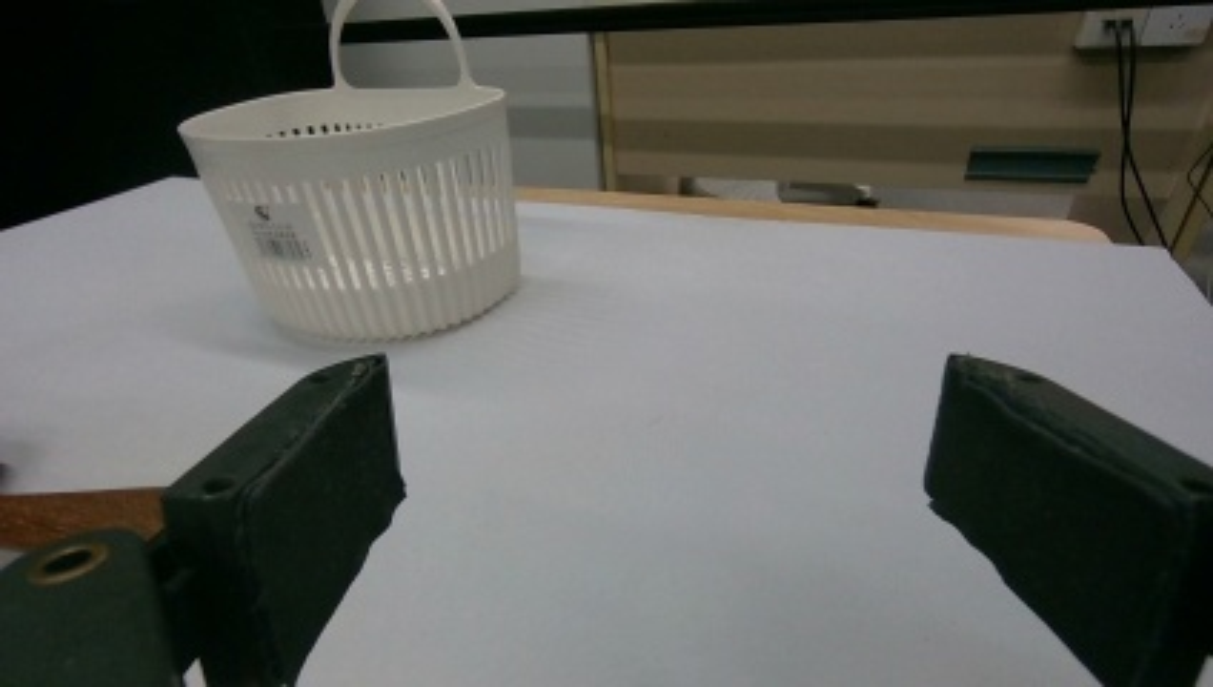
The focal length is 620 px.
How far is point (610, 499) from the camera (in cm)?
20.5
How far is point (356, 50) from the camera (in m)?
1.621
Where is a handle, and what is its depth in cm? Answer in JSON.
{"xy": [464, 78], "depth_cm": 32.2}
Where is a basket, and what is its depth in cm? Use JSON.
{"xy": [356, 176], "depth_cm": 25.8}
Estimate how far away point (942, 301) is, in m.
0.302
